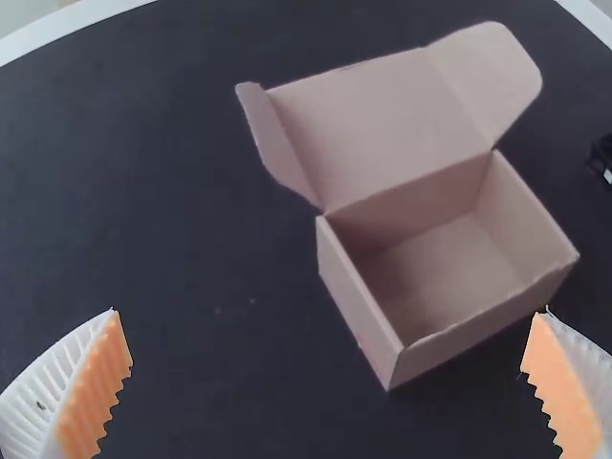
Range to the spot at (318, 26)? about 71.0 centimetres
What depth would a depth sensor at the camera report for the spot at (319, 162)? about 41.9 centimetres
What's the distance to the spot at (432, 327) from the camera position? about 44.6 centimetres
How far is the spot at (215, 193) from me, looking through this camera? about 53.3 centimetres
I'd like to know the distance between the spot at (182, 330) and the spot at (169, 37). about 47.7 centimetres
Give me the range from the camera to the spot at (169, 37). about 70.9 centimetres
